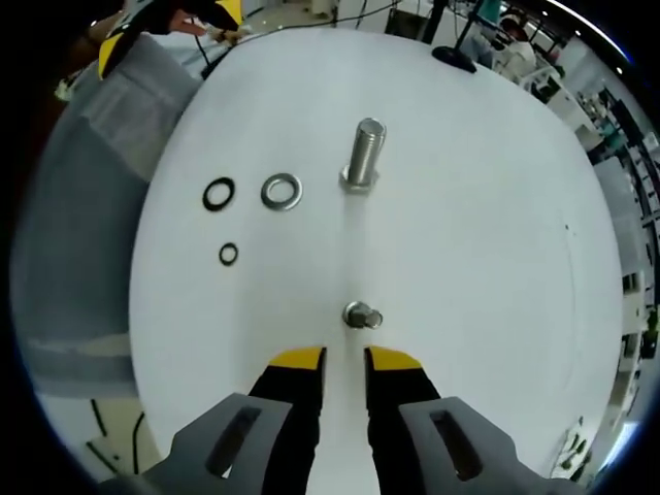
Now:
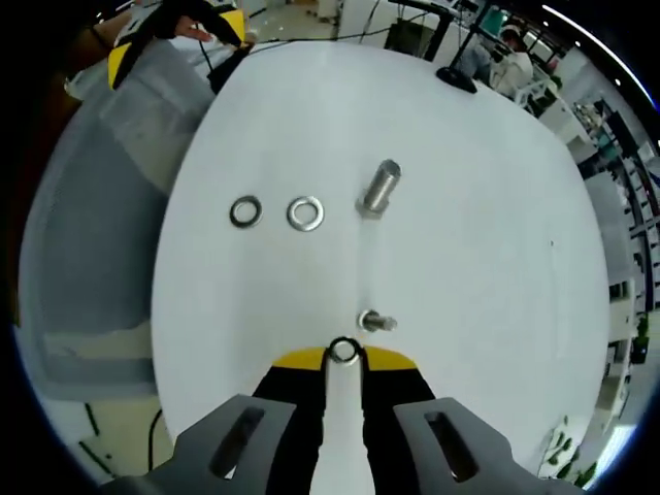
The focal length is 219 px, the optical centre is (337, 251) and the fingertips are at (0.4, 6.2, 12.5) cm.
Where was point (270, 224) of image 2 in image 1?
[245, 205]
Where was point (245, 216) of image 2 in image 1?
[219, 198]
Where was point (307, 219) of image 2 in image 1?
[285, 197]
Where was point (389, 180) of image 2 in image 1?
[371, 143]
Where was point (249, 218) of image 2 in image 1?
[223, 200]
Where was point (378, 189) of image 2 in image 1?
[362, 157]
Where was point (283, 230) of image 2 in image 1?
[258, 211]
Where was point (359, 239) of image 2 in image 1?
[343, 219]
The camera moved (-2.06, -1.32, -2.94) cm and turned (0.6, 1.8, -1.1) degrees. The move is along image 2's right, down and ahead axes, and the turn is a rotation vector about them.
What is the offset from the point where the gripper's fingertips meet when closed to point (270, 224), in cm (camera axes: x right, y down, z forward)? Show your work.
Same point in image 1: (245, 205)
Lens distortion: too large to triangulate
Depth by eye ≈ 20.0 cm
Right of the camera ≈ -6.3 cm
Down from the camera ≈ -2.6 cm
Offset = (right, down, depth) − fingertips = (-6.3, -2.6, 20.0) − (0.4, 6.2, 12.5) = (-6.7, -8.8, 7.5) cm
If I closed now, would that point be between the fingertips? no
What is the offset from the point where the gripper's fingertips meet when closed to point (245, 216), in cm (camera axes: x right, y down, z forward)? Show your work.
Same point in image 1: (219, 198)
Lens distortion: too large to triangulate
Depth by eye ≈ 19.9 cm
Right of the camera ≈ -9.0 cm
Down from the camera ≈ -3.5 cm
Offset = (right, down, depth) − fingertips = (-9.0, -3.5, 19.9) − (0.4, 6.2, 12.5) = (-9.4, -9.7, 7.4) cm
If I closed now, would that point be between the fingertips? no
